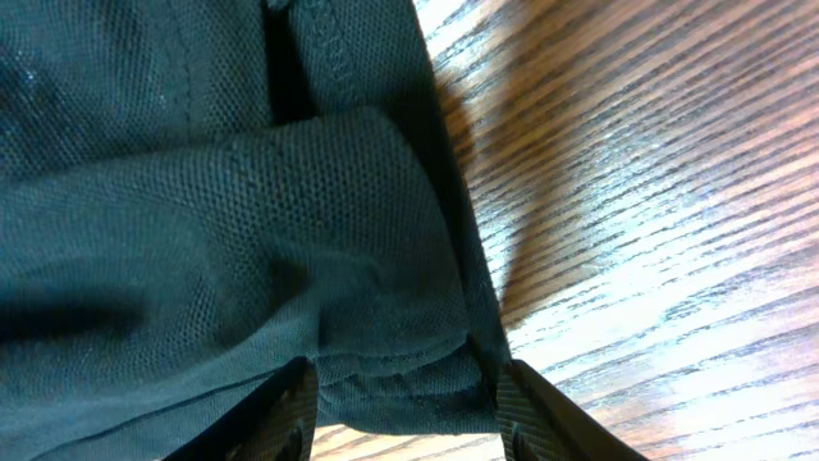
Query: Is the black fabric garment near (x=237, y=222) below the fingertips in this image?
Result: No.
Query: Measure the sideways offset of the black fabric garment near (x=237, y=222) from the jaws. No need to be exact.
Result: Left 3 centimetres.
